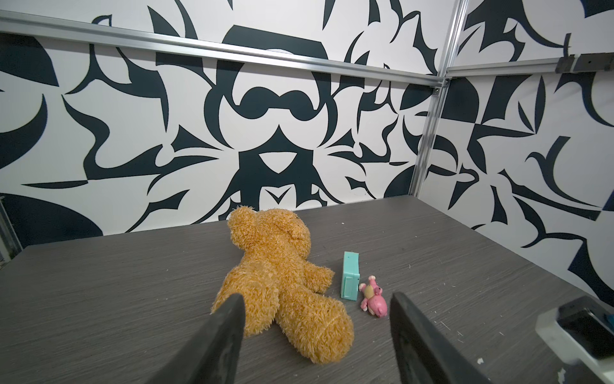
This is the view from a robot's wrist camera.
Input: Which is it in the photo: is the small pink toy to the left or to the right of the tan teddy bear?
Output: Right.
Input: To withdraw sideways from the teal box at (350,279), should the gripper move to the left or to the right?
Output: Left.
